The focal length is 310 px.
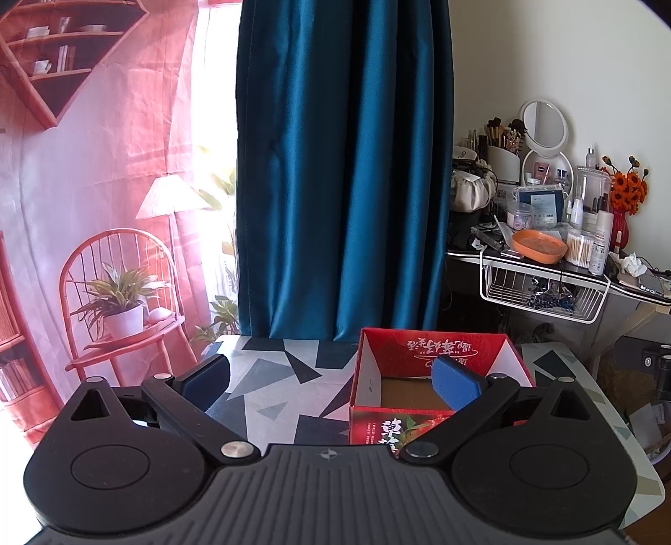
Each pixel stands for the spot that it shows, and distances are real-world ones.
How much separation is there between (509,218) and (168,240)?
1.022m

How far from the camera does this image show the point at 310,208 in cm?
59.0

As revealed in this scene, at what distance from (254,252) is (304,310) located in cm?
18.0

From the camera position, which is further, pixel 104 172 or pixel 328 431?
pixel 104 172

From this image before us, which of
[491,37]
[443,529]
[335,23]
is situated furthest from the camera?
[491,37]

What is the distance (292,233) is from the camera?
0.615 meters

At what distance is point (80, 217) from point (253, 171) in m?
0.530

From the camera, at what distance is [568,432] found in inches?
2.11

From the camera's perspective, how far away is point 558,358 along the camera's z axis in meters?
0.653

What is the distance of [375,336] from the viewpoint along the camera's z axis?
594 mm

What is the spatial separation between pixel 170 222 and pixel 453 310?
994 mm

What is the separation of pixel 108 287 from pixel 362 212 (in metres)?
0.735

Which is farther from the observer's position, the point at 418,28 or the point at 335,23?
the point at 418,28

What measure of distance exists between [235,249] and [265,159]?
19.5cm

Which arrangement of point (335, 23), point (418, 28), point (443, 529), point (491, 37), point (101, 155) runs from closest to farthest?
point (443, 529) → point (335, 23) → point (418, 28) → point (101, 155) → point (491, 37)

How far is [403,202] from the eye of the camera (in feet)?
2.147

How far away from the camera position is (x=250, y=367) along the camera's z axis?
2.240ft

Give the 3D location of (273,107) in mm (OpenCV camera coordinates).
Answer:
(-103, -320, 503)

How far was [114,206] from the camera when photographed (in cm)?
71.2

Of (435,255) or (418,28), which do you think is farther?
(435,255)

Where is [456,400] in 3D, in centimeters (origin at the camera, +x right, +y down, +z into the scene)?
(5.0, 4.6, 11.1)

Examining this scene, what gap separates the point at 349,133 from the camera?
1.842 feet

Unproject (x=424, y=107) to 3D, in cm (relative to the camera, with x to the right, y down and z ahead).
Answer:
(19.6, -36.5, 55.5)
